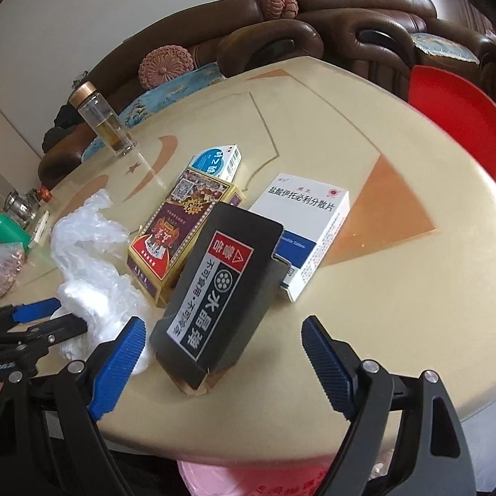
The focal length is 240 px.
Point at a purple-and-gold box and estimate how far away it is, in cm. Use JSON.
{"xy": [183, 228], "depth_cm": 16.7}
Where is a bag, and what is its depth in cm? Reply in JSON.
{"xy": [92, 263], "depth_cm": 15.5}
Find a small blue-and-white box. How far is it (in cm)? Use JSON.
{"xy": [218, 163], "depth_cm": 22.5}
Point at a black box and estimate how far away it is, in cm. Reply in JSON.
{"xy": [222, 286], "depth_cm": 12.0}
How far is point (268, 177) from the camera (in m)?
0.216
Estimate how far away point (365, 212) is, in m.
0.150
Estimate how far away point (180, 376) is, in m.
0.123
